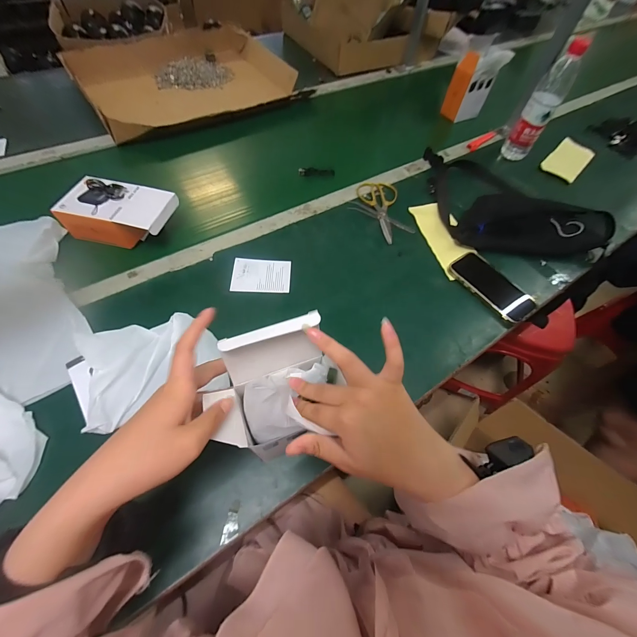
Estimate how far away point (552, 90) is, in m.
0.66
